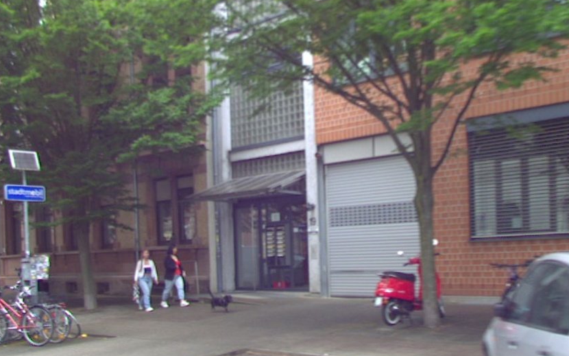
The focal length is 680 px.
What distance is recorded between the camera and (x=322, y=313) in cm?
1397

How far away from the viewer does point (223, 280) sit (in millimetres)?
19254

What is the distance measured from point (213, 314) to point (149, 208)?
7.46m

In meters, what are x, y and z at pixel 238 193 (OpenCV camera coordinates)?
(-1.14, 0.38, 17.20)

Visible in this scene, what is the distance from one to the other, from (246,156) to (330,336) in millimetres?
8965

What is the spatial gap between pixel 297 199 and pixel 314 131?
185cm

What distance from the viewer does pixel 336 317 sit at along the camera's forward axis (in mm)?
13500

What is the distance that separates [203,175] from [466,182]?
8379mm

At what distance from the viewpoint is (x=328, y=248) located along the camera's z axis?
55.9 ft

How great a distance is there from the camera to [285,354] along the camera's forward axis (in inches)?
381

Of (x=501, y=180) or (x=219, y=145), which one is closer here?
(x=501, y=180)

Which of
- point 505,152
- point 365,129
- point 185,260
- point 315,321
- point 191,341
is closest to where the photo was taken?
point 191,341

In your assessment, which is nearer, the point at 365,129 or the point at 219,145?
the point at 365,129

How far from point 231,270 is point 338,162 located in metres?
4.76

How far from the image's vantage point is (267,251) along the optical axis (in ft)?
60.5

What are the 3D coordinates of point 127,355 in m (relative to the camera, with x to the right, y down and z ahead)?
(-2.44, 2.68, 10.45)

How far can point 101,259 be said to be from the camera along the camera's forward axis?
23.1 m

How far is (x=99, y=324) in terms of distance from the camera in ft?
50.0

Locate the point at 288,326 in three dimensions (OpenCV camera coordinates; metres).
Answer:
(0.08, 2.74, 12.79)

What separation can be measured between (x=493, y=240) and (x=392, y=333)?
4.25 meters

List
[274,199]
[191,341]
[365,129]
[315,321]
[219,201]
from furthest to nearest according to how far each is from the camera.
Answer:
1. [274,199]
2. [219,201]
3. [365,129]
4. [315,321]
5. [191,341]

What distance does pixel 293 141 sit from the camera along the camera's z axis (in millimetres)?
18169
